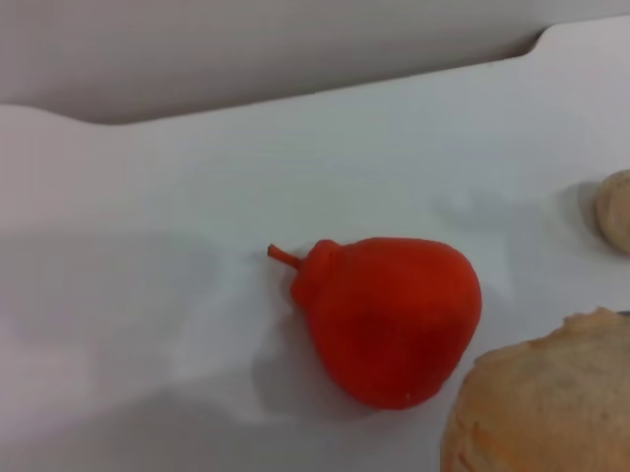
point (65, 314) further from lens than point (310, 26)
Answer in JSON. Answer: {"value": false}
Tell me the distance between the camera and point (409, 281). [cm] Answer in JSON. Answer: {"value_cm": 25.8}
Depth-wise, which is further back, point (229, 438) or point (438, 231)? Answer in JSON. Answer: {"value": "point (438, 231)"}
